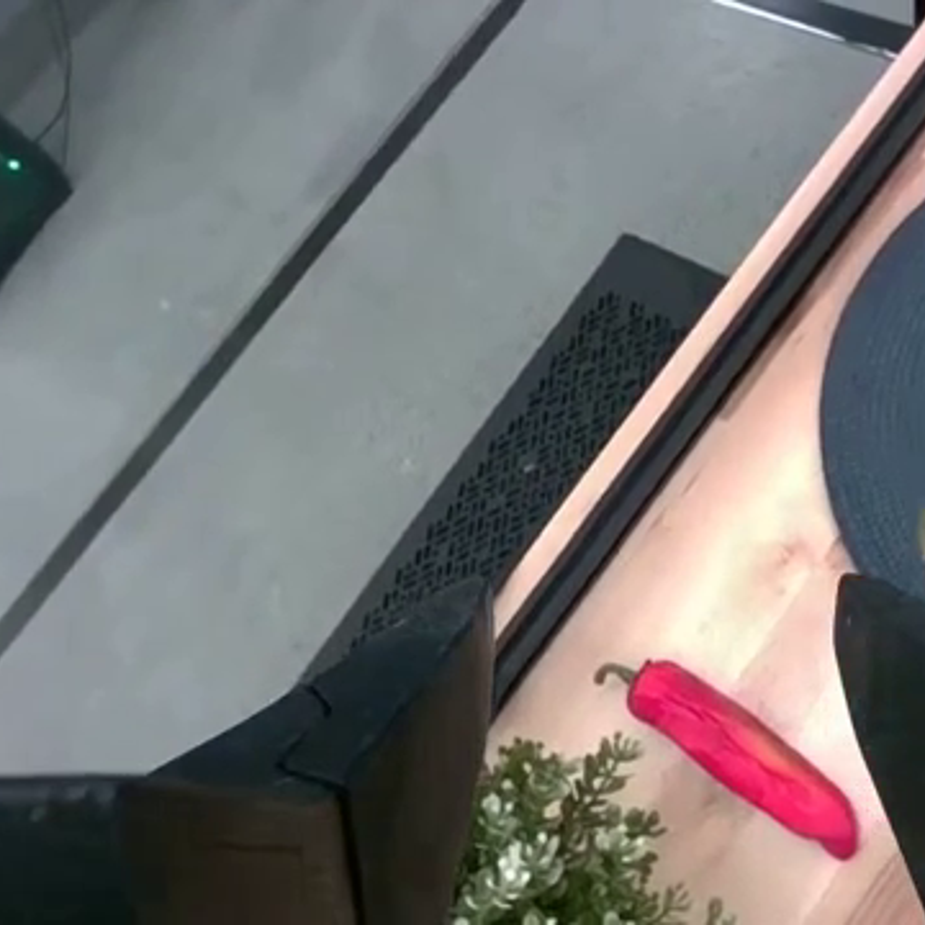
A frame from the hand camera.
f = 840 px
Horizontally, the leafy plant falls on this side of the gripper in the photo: left
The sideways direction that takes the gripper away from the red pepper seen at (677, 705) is left.
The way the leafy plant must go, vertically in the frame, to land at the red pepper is up.
